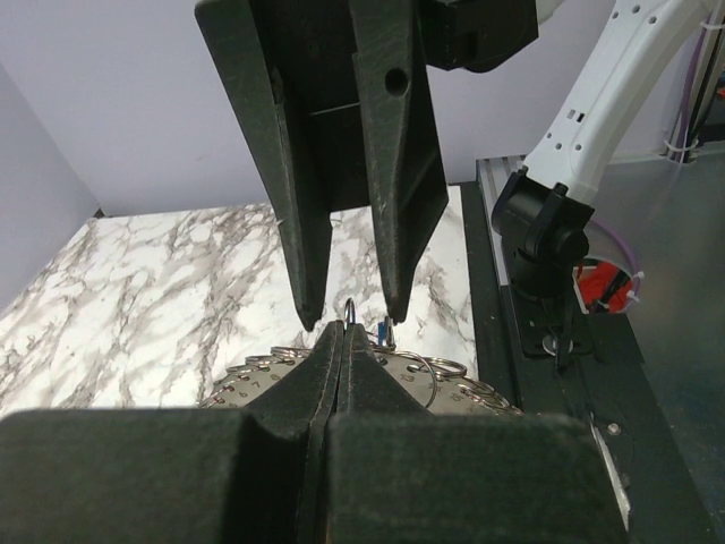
Seen from the camera, which is farther off, the spot at (642, 50) or the spot at (453, 184)?
=> the spot at (453, 184)
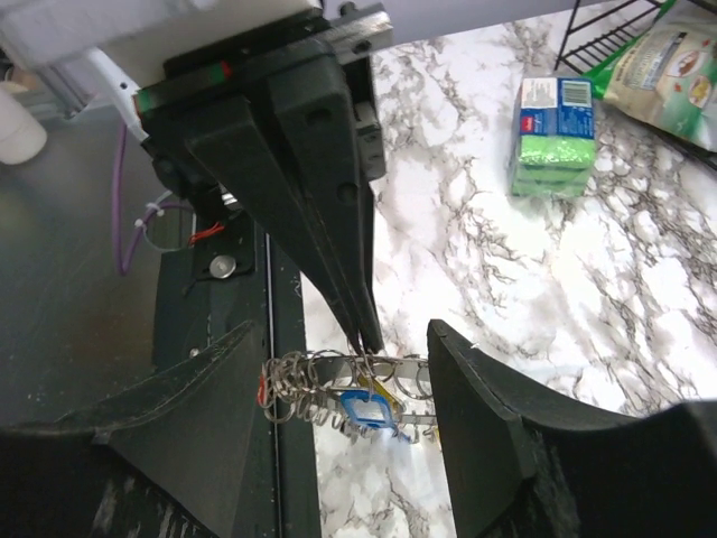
Seen from the camera, which is farther off, the spot at (34, 119) or the spot at (574, 290)?
=> the spot at (34, 119)
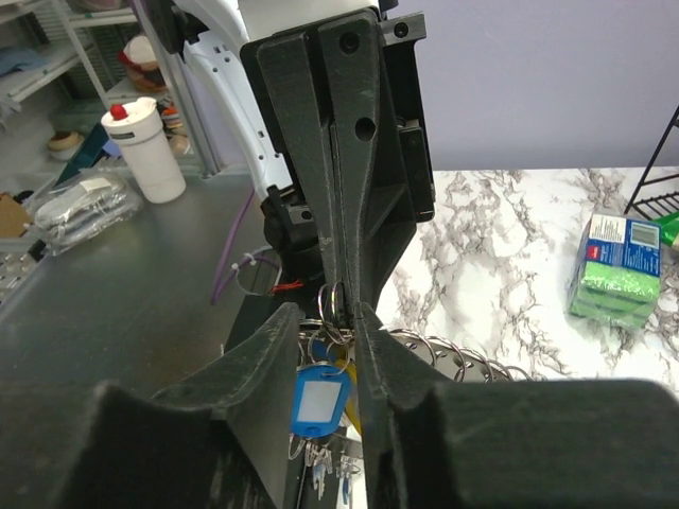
Seen from the camera, which is farther off, the spot at (205, 211) or the spot at (233, 21)?
=> the spot at (205, 211)
